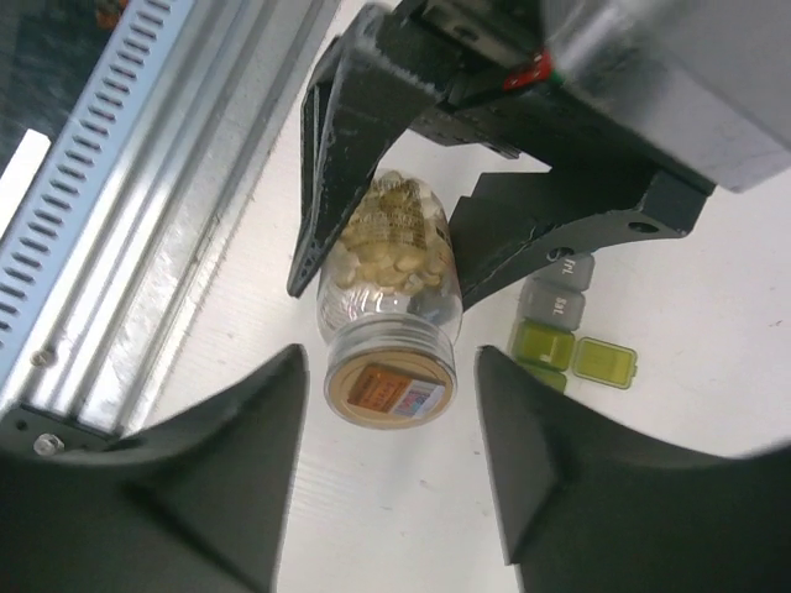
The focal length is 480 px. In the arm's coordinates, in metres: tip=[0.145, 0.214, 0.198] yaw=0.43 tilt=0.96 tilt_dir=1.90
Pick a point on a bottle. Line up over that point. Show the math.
Bottle: at (388, 309)
Going straight down, the gripper lands at: (392, 356)
Gap right in the image ≈ -0.002 m
Gap up in the image ≈ 0.014 m
Image right, in the arm's axes = (cos(yaw), sin(yaw)) = (cos(0.43), sin(0.43)) = (0.909, 0.417)
Image up, in the arm's axes = (-sin(yaw), cos(yaw)) = (-0.417, 0.909)
Move = gap right * image right + gap up * image up = -0.002 * (0.909, 0.417) + 0.014 * (-0.417, 0.909) = (-0.008, 0.012) m
New position = tip + move = (0.145, 0.214) + (-0.008, 0.012) = (0.137, 0.226) m
Length of the move = sqrt((-0.008)^2 + 0.012^2) = 0.014 m
Lined up before the move (within 0.02 m)? 0.014 < 0.02, so yes
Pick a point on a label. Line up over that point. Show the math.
Label: at (383, 389)
Going straight down, the gripper lands at: (392, 356)
Gap right in the image ≈ -0.003 m
Gap up in the image ≈ -0.010 m
Image right, in the arm's axes = (cos(yaw), sin(yaw)) = (cos(0.43), sin(0.43)) = (0.909, 0.417)
Image up, in the arm's axes = (-sin(yaw), cos(yaw)) = (-0.417, 0.909)
Move = gap right * image right + gap up * image up = -0.003 * (0.909, 0.417) + (-0.010) * (-0.417, 0.909) = (0.001, -0.010) m
New position = tip + move = (0.145, 0.214) + (0.001, -0.010) = (0.146, 0.204) m
Length of the move = sqrt(0.001^2 + (-0.010)^2) = 0.010 m
Lined up before the move (within 0.02 m)? 0.010 < 0.02, so yes
